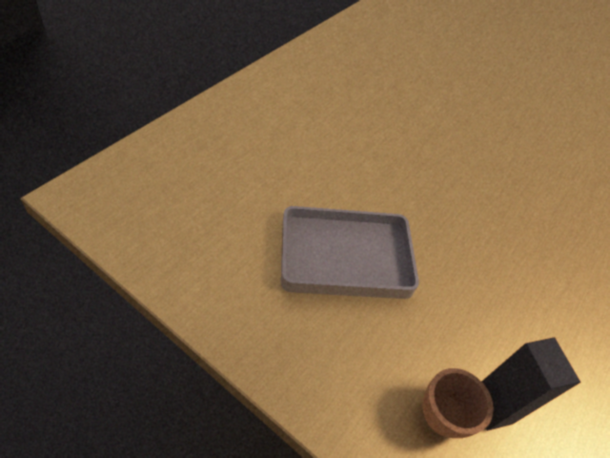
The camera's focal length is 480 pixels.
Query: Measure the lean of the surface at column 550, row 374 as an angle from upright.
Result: roughly 89 degrees
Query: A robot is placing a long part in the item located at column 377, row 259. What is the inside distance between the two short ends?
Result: roughly 5.8 inches
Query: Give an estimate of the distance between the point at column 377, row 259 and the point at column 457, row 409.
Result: roughly 7.3 inches
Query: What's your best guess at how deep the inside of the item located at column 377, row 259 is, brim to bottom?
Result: roughly 0.7 inches
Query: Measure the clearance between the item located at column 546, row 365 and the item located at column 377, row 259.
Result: roughly 4.6 inches
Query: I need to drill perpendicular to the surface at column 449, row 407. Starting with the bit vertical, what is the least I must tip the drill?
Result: roughly 0 degrees
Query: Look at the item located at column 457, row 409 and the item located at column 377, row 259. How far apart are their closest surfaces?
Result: roughly 4.0 inches
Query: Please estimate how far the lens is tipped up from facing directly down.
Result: roughly 38 degrees
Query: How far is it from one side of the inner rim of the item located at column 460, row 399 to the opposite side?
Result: roughly 2.0 inches
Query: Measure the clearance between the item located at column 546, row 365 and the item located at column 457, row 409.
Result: roughly 0.3 inches
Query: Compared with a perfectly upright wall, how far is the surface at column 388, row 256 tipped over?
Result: roughly 90 degrees
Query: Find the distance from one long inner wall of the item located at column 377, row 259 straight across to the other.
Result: roughly 4.0 inches
